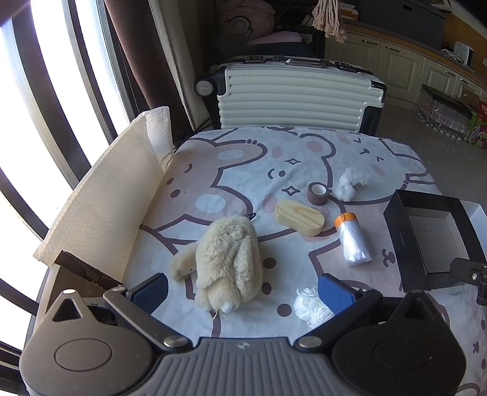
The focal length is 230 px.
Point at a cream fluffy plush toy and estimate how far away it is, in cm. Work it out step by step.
Location: (225, 259)
Edge pixels: (196, 290), (257, 239)
Size in the image = sqrt((257 - 196)^2 + (290 - 239)^2) = 80 px
Physical size: about 11.4 cm
Depth = focal length * physical size / size in the image = 230 * 11.4 / 80 = 32.8 cm
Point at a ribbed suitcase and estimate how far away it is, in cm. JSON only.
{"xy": [283, 91], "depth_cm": 52.9}
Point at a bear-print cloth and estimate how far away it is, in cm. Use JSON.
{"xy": [237, 171], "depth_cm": 51.5}
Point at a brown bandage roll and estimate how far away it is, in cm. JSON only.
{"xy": [317, 193], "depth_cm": 44.0}
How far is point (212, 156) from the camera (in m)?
0.561
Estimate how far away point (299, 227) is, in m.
0.389
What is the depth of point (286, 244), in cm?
38.6
